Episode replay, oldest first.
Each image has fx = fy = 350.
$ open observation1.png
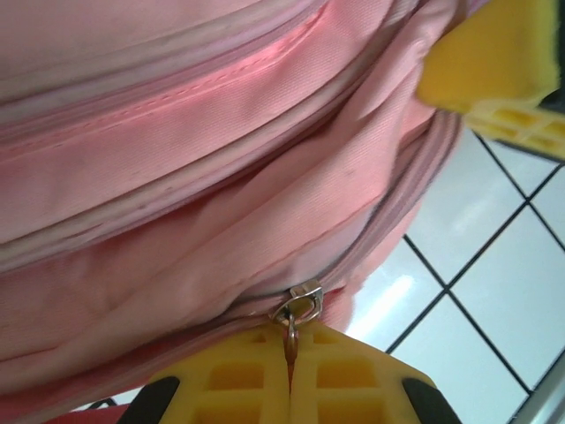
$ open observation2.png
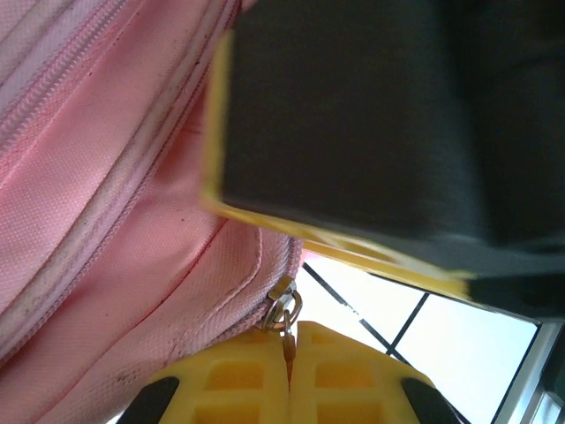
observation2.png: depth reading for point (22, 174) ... 7 centimeters
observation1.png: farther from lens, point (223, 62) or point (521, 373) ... point (521, 373)
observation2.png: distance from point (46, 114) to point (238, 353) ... 7 centimeters
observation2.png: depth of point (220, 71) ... 6 centimeters
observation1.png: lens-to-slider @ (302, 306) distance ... 9 centimeters
